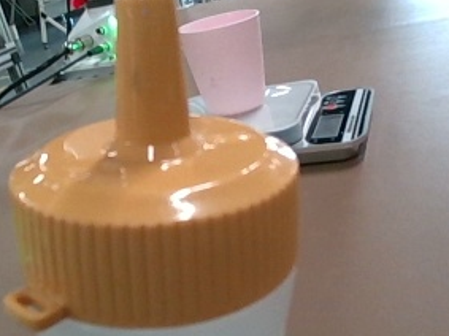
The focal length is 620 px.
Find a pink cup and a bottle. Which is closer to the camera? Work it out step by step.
Pink cup: at (221, 43), depth ≈ 52.4 cm
Bottle: at (157, 213), depth ≈ 8.4 cm
Comparison: 8.4 < 52.4
Answer: bottle
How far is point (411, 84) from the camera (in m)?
0.655
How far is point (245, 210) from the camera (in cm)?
8.7
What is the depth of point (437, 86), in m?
0.630
